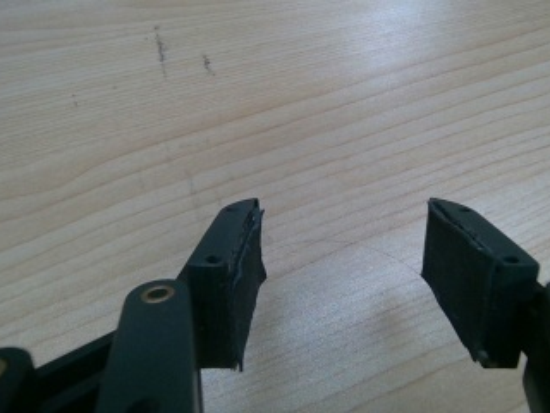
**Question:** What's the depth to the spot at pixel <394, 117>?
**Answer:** ~164mm

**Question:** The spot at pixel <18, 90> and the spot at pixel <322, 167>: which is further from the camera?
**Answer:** the spot at pixel <18, 90>

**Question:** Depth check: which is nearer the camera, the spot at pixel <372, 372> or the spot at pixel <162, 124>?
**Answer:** the spot at pixel <372, 372>

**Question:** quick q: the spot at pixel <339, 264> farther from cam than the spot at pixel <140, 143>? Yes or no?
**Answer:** no

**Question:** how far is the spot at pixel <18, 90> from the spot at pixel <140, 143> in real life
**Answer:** ~73mm

